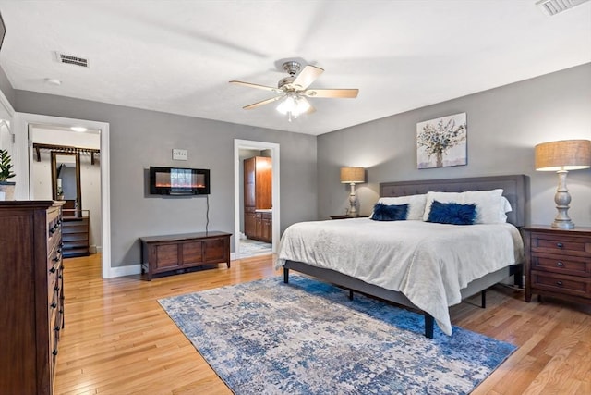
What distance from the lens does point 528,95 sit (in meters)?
3.59

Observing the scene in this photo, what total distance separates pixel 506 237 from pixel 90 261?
6.34 metres

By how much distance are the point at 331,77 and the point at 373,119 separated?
2.25 meters

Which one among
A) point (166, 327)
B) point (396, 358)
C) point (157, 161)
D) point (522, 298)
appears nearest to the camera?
point (396, 358)

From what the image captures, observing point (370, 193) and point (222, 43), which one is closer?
point (222, 43)

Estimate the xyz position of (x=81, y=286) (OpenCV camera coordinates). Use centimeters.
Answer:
(-277, 115, 388)

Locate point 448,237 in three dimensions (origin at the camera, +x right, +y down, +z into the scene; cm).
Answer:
(132, 34, 258)

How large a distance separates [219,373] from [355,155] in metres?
4.68

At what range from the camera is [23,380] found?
1.39m

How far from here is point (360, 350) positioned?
2.20 metres

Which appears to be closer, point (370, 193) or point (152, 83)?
point (152, 83)

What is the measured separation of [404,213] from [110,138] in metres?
4.34

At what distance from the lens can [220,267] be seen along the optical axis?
4855 millimetres

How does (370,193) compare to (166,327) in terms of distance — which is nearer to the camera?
(166,327)

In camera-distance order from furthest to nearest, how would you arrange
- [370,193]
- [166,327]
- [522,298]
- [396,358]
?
1. [370,193]
2. [522,298]
3. [166,327]
4. [396,358]

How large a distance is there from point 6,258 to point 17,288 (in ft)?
0.47

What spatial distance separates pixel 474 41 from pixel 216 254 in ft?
13.7

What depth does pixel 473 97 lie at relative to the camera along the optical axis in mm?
4094

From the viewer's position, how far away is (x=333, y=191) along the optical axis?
634 cm

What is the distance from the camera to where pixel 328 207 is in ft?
21.3

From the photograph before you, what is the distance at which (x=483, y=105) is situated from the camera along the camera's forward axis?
399 centimetres

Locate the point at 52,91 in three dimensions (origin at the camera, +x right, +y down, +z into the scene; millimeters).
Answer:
(-3080, -1344, 3791)

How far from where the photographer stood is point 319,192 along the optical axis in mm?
6691
